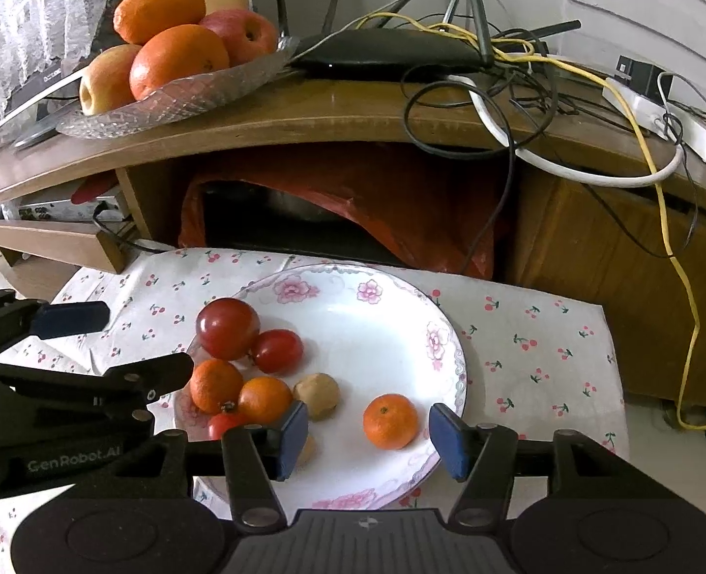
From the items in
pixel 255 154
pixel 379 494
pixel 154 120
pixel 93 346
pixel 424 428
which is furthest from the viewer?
pixel 255 154

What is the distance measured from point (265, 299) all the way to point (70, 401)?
183 mm

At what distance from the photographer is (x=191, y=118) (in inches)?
10.48

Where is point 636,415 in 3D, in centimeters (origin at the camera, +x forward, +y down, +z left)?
(44.1, 20.2, -47.2)

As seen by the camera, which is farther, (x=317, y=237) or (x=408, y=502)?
(x=317, y=237)

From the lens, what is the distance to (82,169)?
268 millimetres

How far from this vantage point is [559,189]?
0.794ft

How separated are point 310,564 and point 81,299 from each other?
0.412 meters

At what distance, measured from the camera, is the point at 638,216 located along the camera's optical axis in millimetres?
213

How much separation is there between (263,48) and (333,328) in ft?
0.849

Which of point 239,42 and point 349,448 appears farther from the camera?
point 239,42

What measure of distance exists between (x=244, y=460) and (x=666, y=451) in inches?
26.14

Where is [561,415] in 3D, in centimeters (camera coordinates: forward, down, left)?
(20.1, 8.3, -13.8)

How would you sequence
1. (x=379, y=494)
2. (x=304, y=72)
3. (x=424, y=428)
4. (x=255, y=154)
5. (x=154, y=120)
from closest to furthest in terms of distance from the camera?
1. (x=379, y=494)
2. (x=424, y=428)
3. (x=154, y=120)
4. (x=304, y=72)
5. (x=255, y=154)

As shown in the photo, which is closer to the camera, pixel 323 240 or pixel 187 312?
pixel 187 312

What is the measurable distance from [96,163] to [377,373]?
1.022 ft

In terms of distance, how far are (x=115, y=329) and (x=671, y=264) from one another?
502 millimetres

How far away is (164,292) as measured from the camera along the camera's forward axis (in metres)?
0.319

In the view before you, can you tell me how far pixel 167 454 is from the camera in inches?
2.74

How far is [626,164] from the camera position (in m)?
0.196

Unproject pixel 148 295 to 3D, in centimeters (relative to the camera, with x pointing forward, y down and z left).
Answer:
(31.7, 0.4, 20.1)

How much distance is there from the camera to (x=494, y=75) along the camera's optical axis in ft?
0.948

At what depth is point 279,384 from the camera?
0.682 ft
